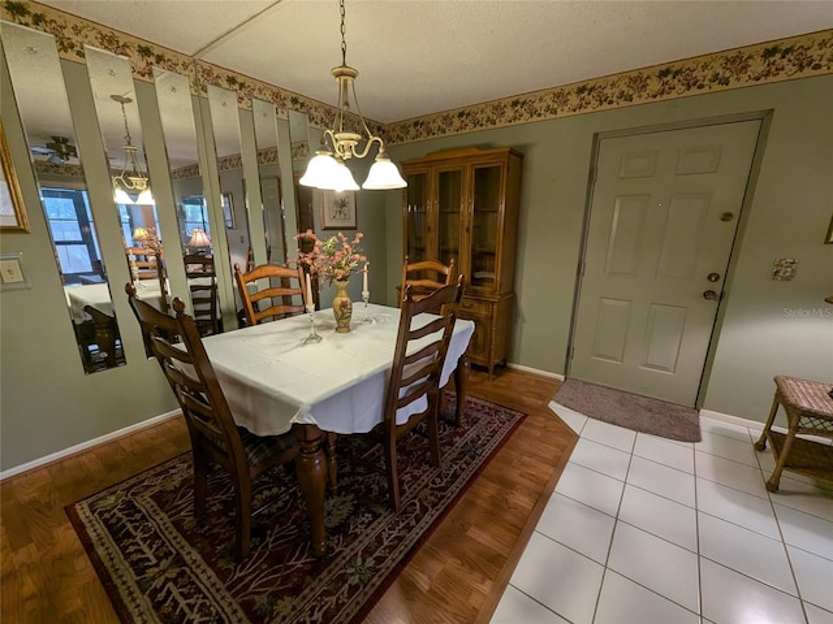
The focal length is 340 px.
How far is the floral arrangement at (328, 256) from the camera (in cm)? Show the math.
Edge pixels: (299, 259), (367, 259)
True size: about 35.7 cm
Size in pixels = 367 - 299 = 68 px
Depth = focal length * true size / size in pixels = 340 * 35.7 / 68 = 178.5 cm
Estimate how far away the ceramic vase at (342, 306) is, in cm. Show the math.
Edge pixels: (342, 279), (342, 333)
True size: about 28.8 cm
Size in pixels = 333 - 279 = 54 px
Depth = focal length * true size / size in pixels = 340 * 28.8 / 54 = 181.3 cm
